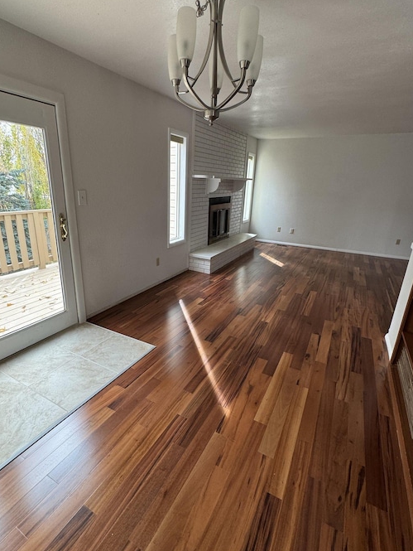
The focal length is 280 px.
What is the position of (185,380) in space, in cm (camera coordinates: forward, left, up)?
(204, 16, -77)

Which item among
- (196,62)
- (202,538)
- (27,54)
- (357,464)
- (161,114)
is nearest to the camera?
(202,538)

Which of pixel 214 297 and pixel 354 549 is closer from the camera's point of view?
pixel 354 549

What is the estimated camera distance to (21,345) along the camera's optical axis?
2187mm

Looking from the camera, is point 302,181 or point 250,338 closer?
point 250,338

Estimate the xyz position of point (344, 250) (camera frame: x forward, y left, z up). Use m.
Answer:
(6.32, -3.00, 0.54)

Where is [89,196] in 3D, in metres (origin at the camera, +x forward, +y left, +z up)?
(2.54, 1.10, 0.73)

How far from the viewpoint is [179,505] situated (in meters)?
1.24

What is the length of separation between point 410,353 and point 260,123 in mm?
4148

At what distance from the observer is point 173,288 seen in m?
3.71

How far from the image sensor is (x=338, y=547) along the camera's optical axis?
3.79 feet

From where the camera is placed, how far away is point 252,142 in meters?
6.36

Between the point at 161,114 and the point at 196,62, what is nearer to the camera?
the point at 196,62

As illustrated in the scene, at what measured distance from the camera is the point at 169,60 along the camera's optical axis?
1.29 m

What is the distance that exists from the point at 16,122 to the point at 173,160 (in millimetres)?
2248

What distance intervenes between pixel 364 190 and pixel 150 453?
20.4ft

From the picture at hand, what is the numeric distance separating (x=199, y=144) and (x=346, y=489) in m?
4.21

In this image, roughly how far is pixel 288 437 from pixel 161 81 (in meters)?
3.23

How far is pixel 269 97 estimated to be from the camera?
3.26m

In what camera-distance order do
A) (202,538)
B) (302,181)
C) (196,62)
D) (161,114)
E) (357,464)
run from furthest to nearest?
(302,181), (161,114), (196,62), (357,464), (202,538)

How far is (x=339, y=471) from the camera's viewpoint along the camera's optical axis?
1.46 m

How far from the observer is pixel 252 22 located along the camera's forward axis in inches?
44.2

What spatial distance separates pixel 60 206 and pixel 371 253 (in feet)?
19.9
